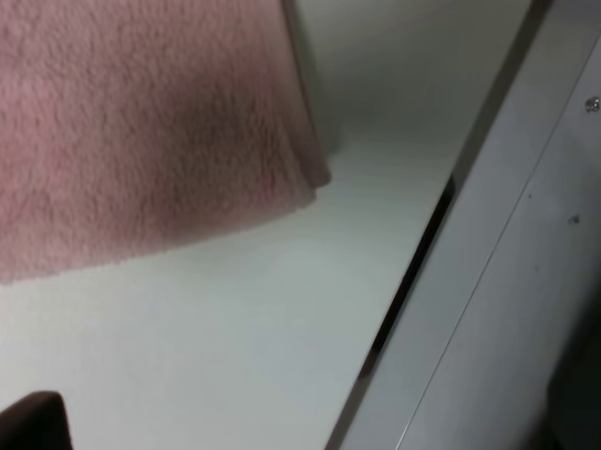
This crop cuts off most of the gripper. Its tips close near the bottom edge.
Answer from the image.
<question>Is it a move to the right to line the TCP up with the fluffy towel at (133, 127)? True or false?</question>
<answer>False.</answer>
<question>Along the gripper's own up/down axis, how far is the fluffy towel from the gripper's pointing line?</question>
<answer>Up: 0.040 m.</answer>
<question>How much more forward travel do the fingers need to be level with the fluffy towel?</question>
<answer>Roughly 0.081 m.</answer>
